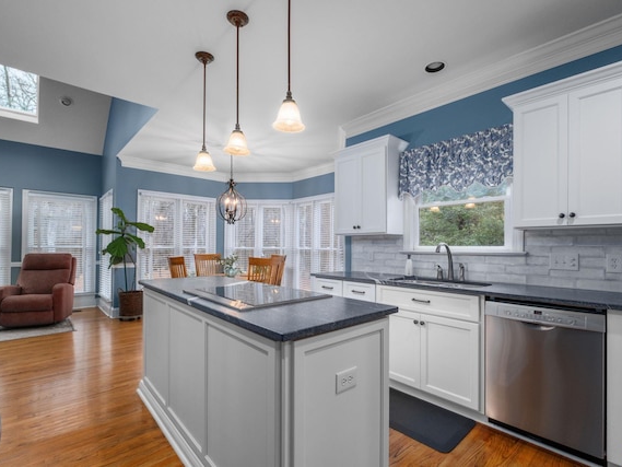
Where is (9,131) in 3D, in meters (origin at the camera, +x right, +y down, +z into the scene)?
(-5.09, -1.72, 5.59)

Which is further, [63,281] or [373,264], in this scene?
[63,281]

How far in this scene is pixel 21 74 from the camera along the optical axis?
551cm

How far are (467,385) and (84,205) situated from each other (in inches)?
277

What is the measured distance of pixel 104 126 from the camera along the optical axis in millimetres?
6130

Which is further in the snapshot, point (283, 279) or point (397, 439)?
point (283, 279)

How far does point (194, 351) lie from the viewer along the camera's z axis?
186cm

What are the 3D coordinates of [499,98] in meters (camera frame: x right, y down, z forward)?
(1.58, -1.13, 2.70)

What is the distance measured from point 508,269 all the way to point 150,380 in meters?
2.99

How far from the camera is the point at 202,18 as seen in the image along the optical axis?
2.18 m

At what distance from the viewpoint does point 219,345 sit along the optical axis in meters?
1.61

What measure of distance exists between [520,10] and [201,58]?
7.48 feet

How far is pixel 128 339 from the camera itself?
13.9 ft

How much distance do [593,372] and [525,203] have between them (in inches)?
44.3

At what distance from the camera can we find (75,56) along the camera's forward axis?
2.66 metres

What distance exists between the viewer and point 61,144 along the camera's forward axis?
238 inches

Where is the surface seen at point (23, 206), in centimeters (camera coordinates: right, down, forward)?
(-495, -47, 570)

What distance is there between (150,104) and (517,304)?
3.87 metres

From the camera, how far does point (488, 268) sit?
2737 mm

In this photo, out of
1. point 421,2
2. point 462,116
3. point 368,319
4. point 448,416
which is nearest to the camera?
point 368,319

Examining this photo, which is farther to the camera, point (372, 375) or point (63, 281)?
point (63, 281)

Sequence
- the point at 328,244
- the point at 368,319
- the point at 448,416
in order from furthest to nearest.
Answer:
the point at 328,244
the point at 448,416
the point at 368,319

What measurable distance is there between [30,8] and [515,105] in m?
3.37
